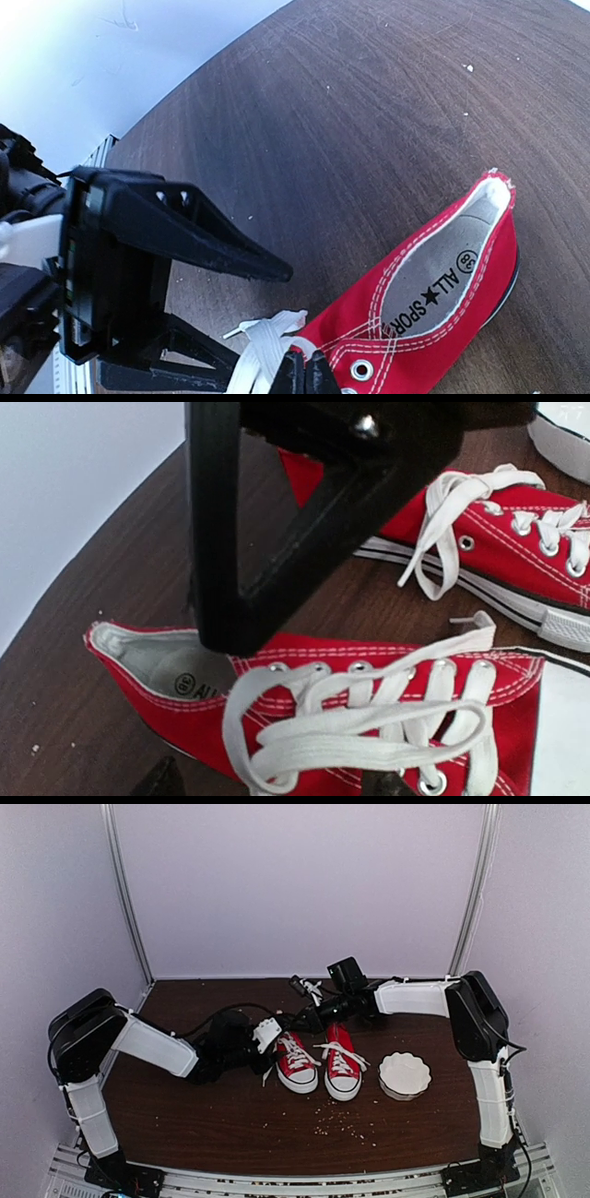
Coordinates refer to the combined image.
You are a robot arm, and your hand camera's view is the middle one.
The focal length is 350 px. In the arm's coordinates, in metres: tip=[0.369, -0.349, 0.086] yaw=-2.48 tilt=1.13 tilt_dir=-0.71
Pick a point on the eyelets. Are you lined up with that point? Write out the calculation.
Eyelets: at (432, 784)
Spot straight below the gripper: (303, 787)
Offset right in the image ≈ 0.046 m
Offset up in the image ≈ -0.006 m
Image right, in the arm's axes = (cos(yaw), sin(yaw)) = (cos(-2.48), sin(-2.48)) = (-0.789, -0.614)
Image up, in the arm's axes = (-sin(yaw), cos(yaw)) = (0.614, -0.789)
Move = offset right · image right + offset up · image up = 0.046 · (-0.789, -0.614) + (-0.006) · (0.614, -0.789) = (-0.040, -0.024) m
Goal = tip + move = (0.369, -0.349) + (-0.040, -0.024) = (0.329, -0.373) m
Distance to move = √((-0.040)² + (-0.024)²) = 0.047 m
Lined up (within 0.02 m)? 0.047 ≥ 0.02, so no
